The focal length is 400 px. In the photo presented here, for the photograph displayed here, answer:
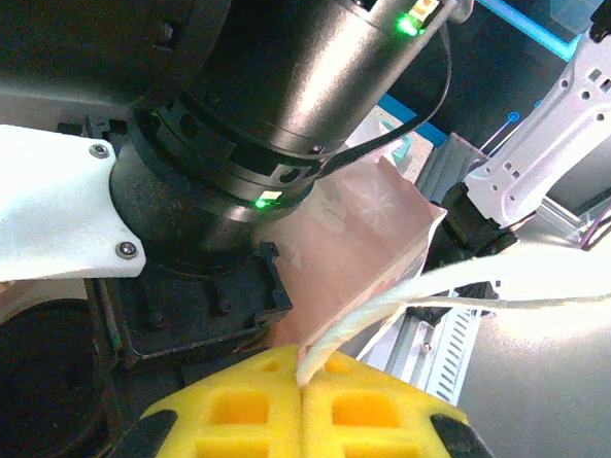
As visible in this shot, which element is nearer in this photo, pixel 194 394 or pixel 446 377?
pixel 194 394

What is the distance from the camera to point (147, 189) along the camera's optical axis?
11.2 centimetres

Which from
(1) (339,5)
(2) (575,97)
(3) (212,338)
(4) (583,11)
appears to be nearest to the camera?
(1) (339,5)

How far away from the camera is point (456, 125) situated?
0.741m

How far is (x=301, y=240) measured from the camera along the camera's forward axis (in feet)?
0.941

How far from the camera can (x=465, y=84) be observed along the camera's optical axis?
69.1 cm

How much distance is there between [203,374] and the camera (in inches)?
5.22

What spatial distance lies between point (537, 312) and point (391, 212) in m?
0.470

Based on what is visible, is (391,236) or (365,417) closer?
(365,417)

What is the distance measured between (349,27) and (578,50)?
0.936ft

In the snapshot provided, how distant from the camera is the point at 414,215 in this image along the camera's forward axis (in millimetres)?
207

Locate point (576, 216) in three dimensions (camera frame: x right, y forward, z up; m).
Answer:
(0.494, 0.735, 0.023)

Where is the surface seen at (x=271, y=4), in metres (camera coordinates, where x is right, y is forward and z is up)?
(-0.007, 0.076, 0.043)

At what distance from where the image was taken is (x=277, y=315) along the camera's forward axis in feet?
0.480

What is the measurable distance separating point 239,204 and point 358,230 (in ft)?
0.464

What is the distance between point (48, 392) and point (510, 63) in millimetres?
723

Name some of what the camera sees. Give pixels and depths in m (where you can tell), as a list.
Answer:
- white strap (544,275)
- bag (379,224): 0.227 m

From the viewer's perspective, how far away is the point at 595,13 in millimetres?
261
